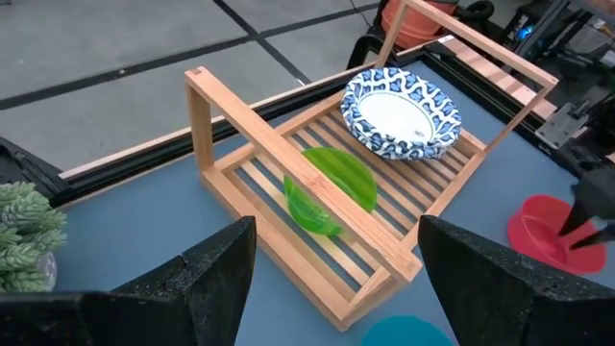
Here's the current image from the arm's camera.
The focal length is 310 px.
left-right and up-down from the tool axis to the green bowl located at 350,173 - Right: 4.3 cm; down: 8.6 cm.
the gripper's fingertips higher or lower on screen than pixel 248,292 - Higher.
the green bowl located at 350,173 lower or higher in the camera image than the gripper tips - Higher.
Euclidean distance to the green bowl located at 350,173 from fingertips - 31.8 cm.
